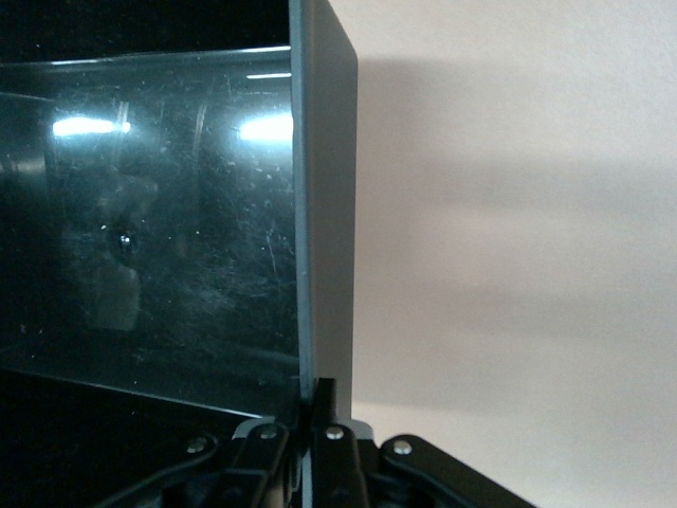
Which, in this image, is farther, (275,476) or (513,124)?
(513,124)

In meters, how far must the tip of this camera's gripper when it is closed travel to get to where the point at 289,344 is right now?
0.096

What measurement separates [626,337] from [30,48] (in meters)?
0.431

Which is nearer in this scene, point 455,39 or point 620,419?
point 455,39

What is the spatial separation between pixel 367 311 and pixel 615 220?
0.180m

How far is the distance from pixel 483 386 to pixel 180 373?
230 millimetres

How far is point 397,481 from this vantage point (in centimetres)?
10.4

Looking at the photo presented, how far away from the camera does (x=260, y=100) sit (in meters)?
0.227

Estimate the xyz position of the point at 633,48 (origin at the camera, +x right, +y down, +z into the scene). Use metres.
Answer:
(0.169, -0.120, 0.235)

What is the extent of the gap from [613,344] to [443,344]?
12.3 centimetres

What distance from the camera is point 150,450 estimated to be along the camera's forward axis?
243 mm

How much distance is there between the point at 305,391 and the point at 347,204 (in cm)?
8.3

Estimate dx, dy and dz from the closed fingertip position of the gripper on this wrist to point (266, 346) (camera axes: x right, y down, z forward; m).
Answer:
(-0.037, -0.002, 0.096)

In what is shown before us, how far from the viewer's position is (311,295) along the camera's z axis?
0.437ft

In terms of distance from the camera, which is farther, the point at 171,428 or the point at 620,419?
the point at 620,419

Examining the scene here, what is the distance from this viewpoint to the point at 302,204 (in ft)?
0.405

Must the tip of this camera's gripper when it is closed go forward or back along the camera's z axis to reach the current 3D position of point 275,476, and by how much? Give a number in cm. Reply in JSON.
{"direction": "back", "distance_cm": 6.3}

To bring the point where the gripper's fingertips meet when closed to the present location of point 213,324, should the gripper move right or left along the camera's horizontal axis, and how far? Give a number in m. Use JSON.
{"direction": "left", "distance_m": 0.072}

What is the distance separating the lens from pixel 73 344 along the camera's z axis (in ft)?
0.938

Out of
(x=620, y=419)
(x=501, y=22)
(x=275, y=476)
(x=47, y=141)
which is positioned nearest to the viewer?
(x=275, y=476)

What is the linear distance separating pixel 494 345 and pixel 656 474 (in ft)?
0.602

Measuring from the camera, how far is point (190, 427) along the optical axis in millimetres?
257

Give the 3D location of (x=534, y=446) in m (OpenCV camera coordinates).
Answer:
(0.162, 0.160, 0.340)

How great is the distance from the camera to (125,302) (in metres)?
0.272

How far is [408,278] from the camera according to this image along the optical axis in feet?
0.987

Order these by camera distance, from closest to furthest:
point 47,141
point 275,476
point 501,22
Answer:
point 275,476, point 501,22, point 47,141

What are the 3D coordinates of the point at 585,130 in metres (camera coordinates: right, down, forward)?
(0.152, -0.078, 0.253)
